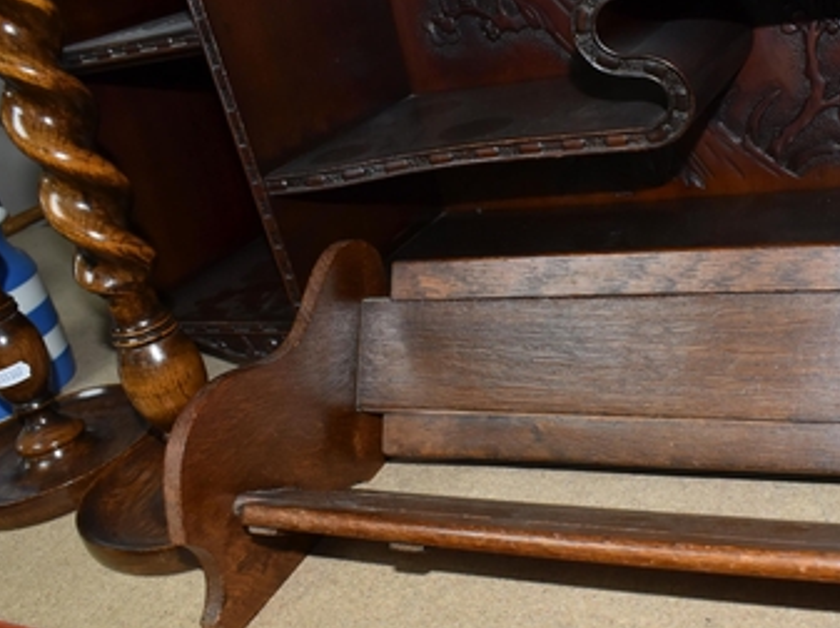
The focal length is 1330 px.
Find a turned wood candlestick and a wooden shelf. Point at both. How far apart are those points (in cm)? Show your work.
Turned wood candlestick: at (78, 220), depth ≈ 67.0 cm
Wooden shelf: at (135, 46), depth ≈ 74.8 cm
Difference across the image ≈ 10.5 cm
Depth difference = 74.8 - 67.0 = 7.8 cm
Distance = sqrt(difference across the image^2 + depth difference^2) = sqrt(10.5^2 + 7.8^2) = 13.1 cm
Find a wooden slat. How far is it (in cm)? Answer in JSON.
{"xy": [634, 542], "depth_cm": 53.4}
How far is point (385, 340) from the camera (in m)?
0.69
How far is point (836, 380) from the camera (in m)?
0.61
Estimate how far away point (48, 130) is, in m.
0.66
